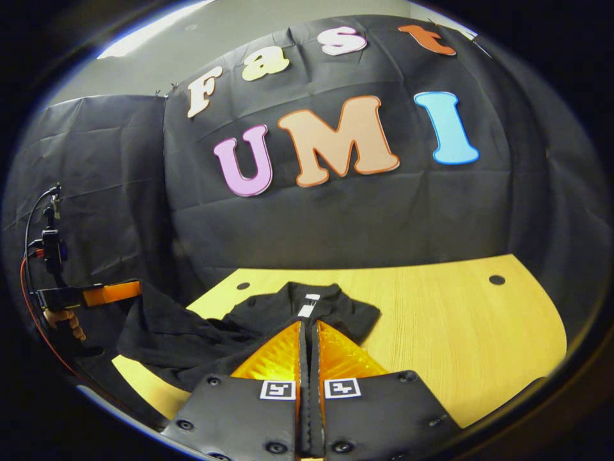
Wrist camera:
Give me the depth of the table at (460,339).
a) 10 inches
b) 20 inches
a) 10 inches

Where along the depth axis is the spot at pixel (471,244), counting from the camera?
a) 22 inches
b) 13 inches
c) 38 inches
a) 22 inches

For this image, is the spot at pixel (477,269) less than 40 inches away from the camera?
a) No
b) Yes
b) Yes

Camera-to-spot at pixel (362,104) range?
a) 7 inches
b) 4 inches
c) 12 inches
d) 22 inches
d) 22 inches

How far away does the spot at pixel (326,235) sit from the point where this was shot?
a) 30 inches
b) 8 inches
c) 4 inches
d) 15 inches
a) 30 inches

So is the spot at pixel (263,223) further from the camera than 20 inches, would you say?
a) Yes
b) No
a) Yes

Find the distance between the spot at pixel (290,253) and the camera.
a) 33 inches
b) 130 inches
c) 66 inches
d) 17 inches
a) 33 inches

